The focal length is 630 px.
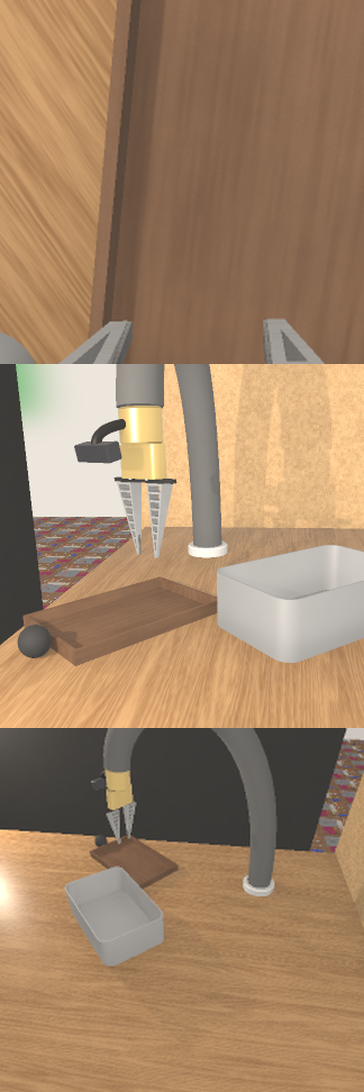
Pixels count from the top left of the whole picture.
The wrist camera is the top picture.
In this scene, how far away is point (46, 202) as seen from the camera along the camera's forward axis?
0.258 metres

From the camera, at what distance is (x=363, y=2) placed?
8.90 inches

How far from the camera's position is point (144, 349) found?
0.263 m

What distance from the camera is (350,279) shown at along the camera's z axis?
0.247 m

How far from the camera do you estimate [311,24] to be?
0.230 m

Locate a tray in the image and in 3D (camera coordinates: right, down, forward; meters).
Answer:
(331, 155), at (0.058, -0.010, 0.238)

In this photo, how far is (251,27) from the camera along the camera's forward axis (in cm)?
23.3

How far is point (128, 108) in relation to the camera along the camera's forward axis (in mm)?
239
